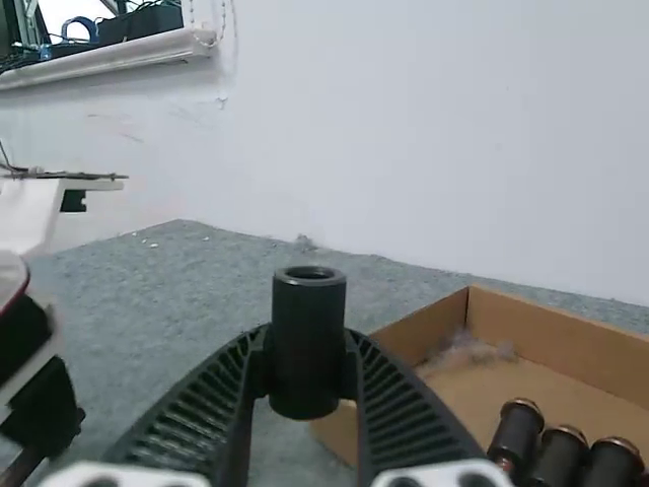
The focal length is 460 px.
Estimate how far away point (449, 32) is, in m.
0.444
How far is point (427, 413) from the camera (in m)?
0.088
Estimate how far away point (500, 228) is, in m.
0.470
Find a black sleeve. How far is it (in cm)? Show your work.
Pixel: (309, 309)
Endpoints: (305, 419), (308, 265)
Span in the image = √((308 − 305)² + (419 − 265)²) = 154 px
Physical span ≈ 3.9 cm
Depth = focal length × physical span / span in the image = 460 × 3.9 / 154 = 11.6 cm
